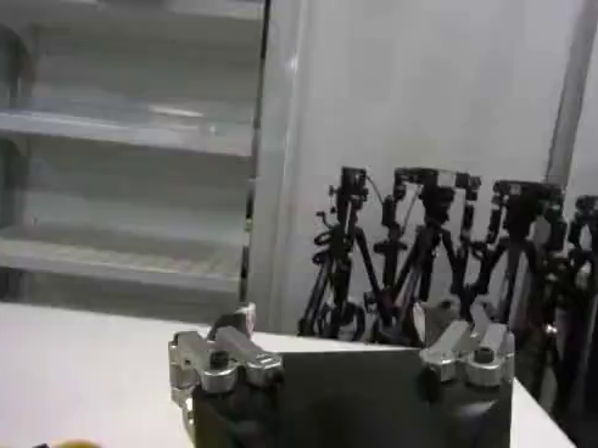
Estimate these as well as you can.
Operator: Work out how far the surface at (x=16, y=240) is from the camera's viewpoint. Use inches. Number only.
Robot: 49.9
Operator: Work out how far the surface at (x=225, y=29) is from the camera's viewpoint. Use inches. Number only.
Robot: 46.1
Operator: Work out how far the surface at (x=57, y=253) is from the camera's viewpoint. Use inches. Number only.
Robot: 45.9
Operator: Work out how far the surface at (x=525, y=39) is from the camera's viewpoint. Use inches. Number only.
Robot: 57.0
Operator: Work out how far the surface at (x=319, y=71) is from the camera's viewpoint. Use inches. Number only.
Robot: 60.0
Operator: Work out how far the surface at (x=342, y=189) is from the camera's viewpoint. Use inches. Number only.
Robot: 44.6
